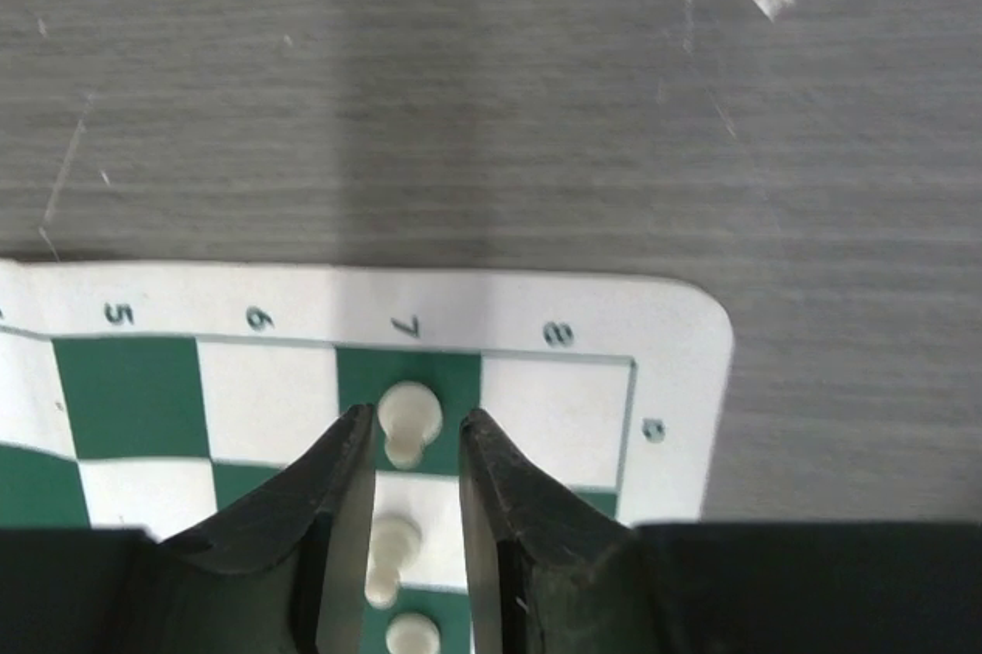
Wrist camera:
**Question:** What lateral offset separates the board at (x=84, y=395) from the gripper's fingertips? No need to be exact.
**Answer:** Left: 9 centimeters.

**Question:** i need the depth for the board
No need to be exact.
**Answer:** About 18 centimeters.

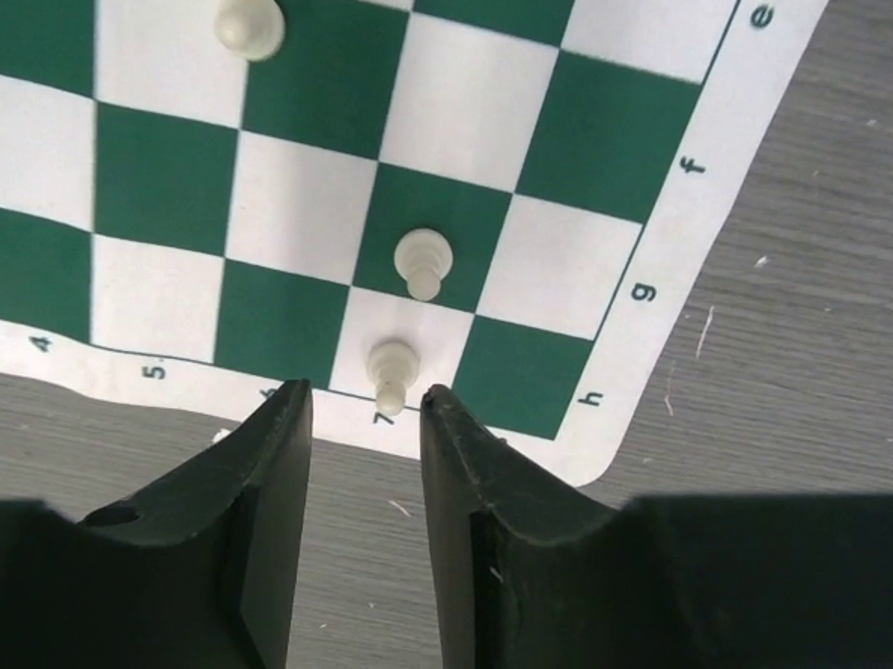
**Question:** What lateral offset separates the board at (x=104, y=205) from the gripper's fingertips? No need to be exact.
**Answer:** Left: 7 centimeters.

**Question:** i need the depth for the board
No need to be exact.
**Answer:** About 18 centimeters.

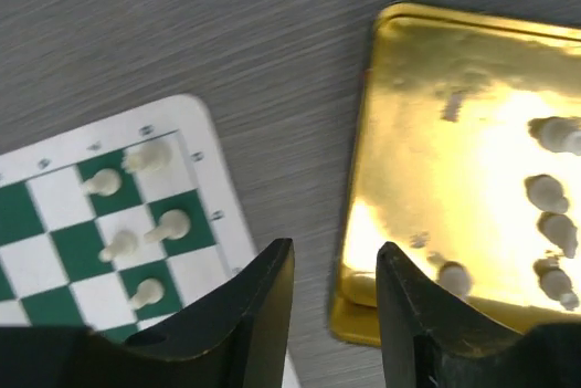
**Question:** What lateral offset separates the gold tray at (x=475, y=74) from the gripper's fingertips? No need to be exact.
**Answer:** Right: 8 centimeters.

**Question:** i need the depth for the gold tray
No need to be exact.
**Answer:** About 26 centimeters.

